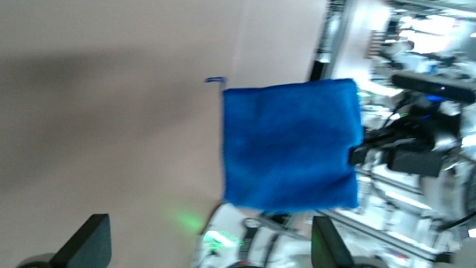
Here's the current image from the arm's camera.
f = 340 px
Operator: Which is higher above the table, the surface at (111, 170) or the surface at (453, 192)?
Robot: the surface at (453, 192)
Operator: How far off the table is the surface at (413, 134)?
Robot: 41.5 centimeters
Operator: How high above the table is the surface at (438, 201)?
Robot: 48.2 centimeters
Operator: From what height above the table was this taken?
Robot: 38.0 centimeters
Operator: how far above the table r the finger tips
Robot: 32.3 centimeters
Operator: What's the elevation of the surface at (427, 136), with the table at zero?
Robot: 43.0 centimeters
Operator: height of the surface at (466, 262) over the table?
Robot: 53.9 centimeters
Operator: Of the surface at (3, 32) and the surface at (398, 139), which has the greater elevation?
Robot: the surface at (398, 139)
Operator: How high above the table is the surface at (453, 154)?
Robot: 46.7 centimeters
